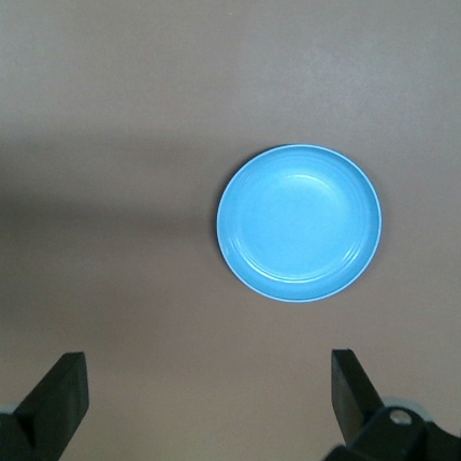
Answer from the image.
Estimate the distance from the camera to the blue plate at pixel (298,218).
1) 30 centimetres 2) 52 centimetres 3) 90 centimetres

2

Where's the blue plate relative to the claw, left or right?
1) right 2) left

1

